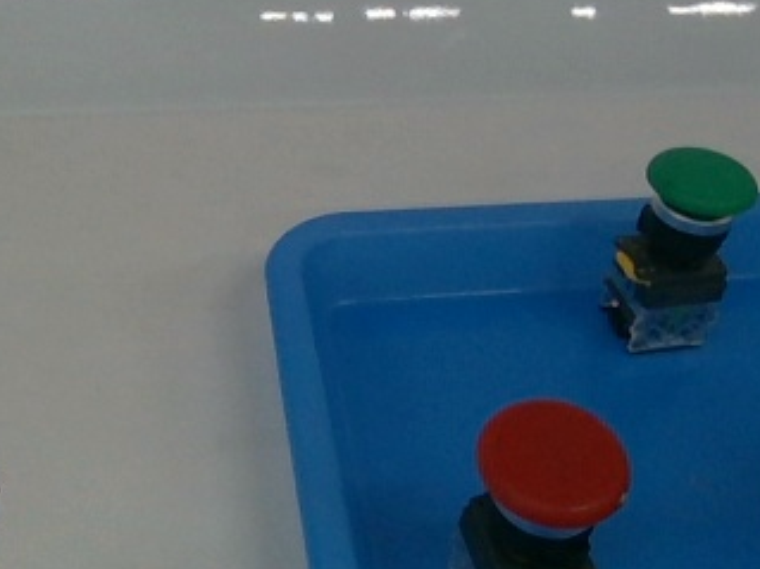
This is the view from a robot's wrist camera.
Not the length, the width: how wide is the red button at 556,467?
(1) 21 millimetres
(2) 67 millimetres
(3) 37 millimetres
(3) 37 millimetres
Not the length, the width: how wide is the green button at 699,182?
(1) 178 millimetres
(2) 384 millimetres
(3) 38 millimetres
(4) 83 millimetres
(3) 38 millimetres
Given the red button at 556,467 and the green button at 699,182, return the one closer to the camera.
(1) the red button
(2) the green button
(1) the red button
